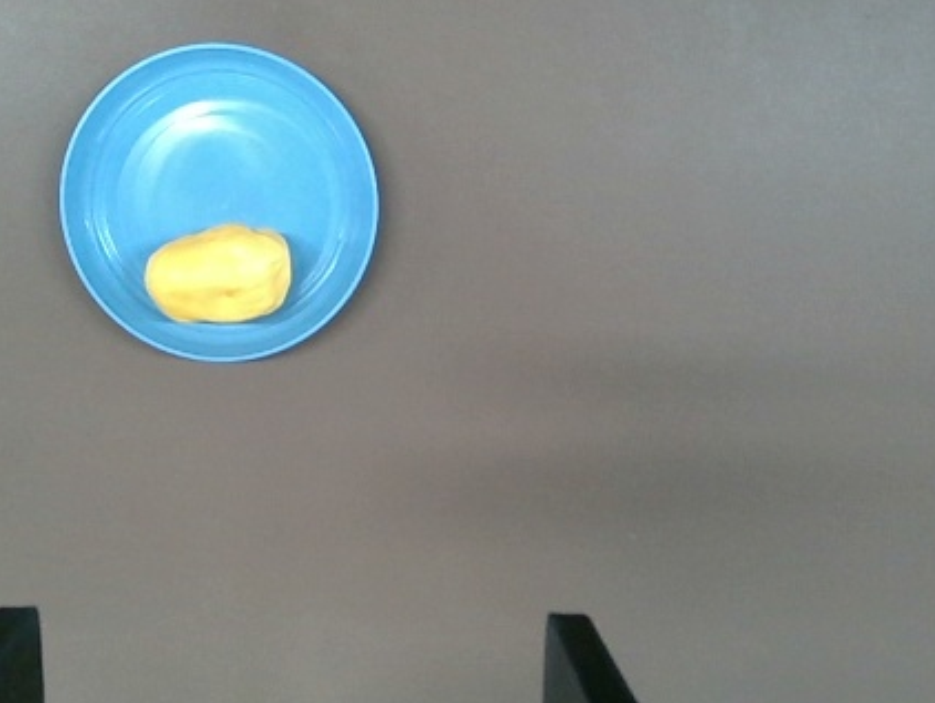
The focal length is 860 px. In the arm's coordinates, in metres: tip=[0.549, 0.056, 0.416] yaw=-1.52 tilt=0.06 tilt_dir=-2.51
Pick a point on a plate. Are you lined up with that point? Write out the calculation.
Plate: pixel (211, 136)
Going straight down, the gripper lands at: (314, 309)
Gap right in the picture: about -0.063 m
Gap up in the picture: about 0.110 m
Picture right, in the arm's axes = (cos(yaw), sin(yaw)) = (cos(-1.52), sin(-1.52)) = (0.051, -0.999)
Picture up, in the arm's axes = (-sin(yaw), cos(yaw)) = (0.999, 0.051)
Move = gap right * picture right + gap up * picture up = -0.063 * (0.051, -0.999) + 0.110 * (0.999, 0.051) = (0.107, 0.069) m
Target = tip + move = (0.549, 0.056) + (0.107, 0.069) = (0.656, 0.125) m
Distance to move = sqrt(0.107^2 + 0.069^2) = 0.127 m
Lined up (within 0.02 m)? 0.127 >= 0.02, so no
